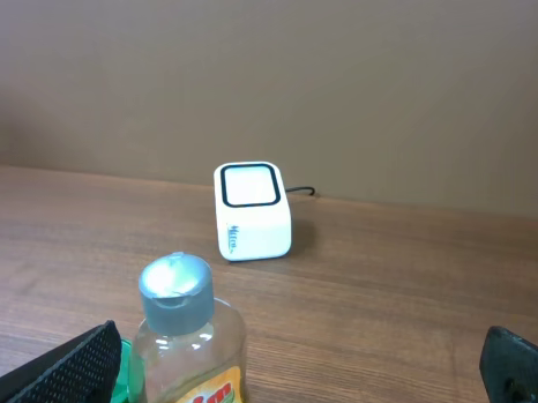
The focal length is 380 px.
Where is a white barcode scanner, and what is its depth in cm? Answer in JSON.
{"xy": [252, 207], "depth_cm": 46.4}
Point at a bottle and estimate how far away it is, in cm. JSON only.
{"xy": [187, 353], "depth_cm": 16.9}
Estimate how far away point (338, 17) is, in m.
0.534
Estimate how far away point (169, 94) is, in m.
0.636
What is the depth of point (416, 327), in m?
0.368
